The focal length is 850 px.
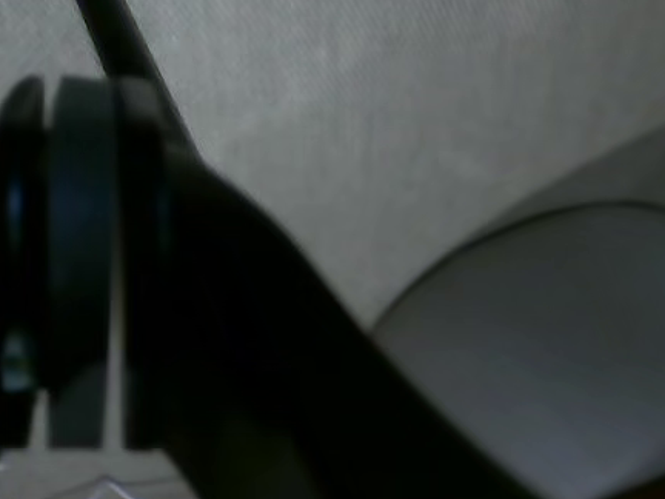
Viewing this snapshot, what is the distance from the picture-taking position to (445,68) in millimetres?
970

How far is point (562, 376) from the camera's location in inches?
42.77

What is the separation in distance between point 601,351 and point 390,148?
1.116ft

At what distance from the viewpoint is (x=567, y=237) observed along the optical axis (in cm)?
121.3

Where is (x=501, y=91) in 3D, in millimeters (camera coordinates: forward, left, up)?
(1028, -177, 179)

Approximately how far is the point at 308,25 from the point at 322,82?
0.251ft

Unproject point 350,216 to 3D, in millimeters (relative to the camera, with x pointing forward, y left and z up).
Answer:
(1077, -15, 41)

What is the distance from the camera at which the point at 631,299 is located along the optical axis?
1149mm

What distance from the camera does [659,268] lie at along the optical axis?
3.913 feet

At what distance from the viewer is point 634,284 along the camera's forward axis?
1.165 metres

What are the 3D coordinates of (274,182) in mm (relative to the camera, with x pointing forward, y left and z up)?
(983, 69, 77)

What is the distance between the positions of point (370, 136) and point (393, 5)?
166 mm

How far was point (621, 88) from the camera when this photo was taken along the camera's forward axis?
110.7 cm

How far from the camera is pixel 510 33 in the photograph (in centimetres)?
97.2

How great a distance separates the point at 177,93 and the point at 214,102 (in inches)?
1.71

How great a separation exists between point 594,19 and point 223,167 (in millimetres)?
427

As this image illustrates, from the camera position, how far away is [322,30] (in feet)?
2.826
